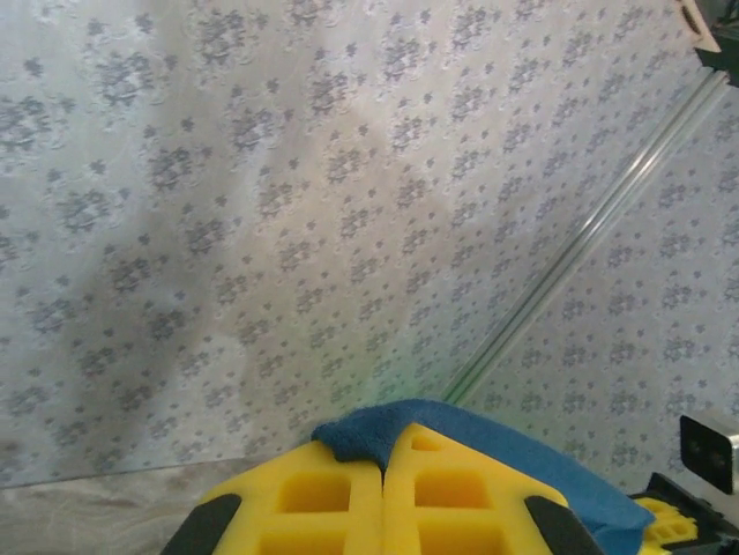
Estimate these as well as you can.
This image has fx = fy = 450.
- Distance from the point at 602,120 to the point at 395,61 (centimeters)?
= 39.6
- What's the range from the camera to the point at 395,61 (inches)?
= 18.7
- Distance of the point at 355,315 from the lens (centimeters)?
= 70.4
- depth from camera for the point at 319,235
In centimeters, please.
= 57.0
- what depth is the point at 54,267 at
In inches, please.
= 17.2
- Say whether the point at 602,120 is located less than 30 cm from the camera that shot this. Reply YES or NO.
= NO.
